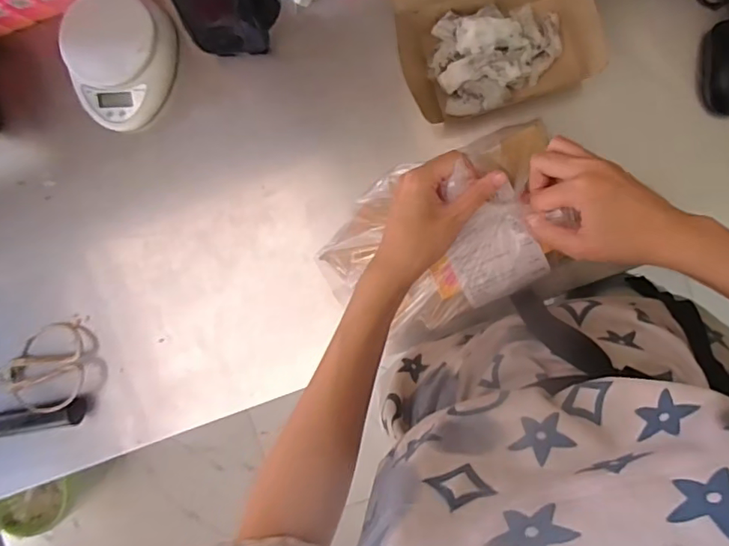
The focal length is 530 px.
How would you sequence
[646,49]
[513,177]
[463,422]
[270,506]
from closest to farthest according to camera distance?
[463,422] < [270,506] < [513,177] < [646,49]

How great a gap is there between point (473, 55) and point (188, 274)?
40.5cm

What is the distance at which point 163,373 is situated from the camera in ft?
2.226

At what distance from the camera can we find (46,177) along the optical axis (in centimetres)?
70.1

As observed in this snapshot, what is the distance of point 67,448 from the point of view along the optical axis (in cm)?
69.5

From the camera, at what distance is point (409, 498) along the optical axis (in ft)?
0.863

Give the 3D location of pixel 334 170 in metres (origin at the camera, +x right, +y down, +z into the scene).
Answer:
(-0.030, -0.119, 0.608)

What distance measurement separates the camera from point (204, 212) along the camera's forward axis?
0.650m

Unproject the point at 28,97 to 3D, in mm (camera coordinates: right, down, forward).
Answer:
(-386, -212, 689)

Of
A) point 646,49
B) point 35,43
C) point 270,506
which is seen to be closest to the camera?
point 270,506

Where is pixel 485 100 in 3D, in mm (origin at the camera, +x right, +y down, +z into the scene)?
(131, -185, 535)

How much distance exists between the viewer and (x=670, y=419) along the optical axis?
0.262m

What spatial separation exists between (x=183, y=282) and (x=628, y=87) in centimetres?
55.8

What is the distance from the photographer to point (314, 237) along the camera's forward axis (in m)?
0.616

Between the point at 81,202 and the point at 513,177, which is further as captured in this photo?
the point at 81,202

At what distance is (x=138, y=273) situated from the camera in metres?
0.677

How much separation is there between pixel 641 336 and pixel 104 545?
5.401 ft

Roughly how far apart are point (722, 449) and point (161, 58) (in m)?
0.641

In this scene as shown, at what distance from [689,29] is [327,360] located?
1.703 feet

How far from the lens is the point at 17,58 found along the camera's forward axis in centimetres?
67.4

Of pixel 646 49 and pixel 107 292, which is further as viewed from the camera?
pixel 107 292

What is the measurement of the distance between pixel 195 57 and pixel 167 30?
1.50 inches
